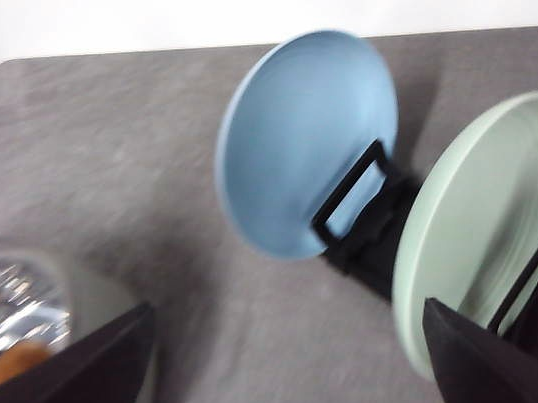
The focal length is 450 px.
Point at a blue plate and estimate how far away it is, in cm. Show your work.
Position in the image: (317, 98)
Edge pixels: (238, 230), (367, 43)
Apparent size = √((367 - 238)² + (230 - 43)²) = 227 px
Real size ≈ 19.3 cm
Depth = focal length · real size / apparent size = 450 · 19.3 / 227 = 38.3 cm
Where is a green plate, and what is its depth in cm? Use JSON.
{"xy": [495, 192], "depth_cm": 33.3}
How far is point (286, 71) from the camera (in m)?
0.368
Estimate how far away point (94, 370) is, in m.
0.090
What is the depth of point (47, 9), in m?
0.724
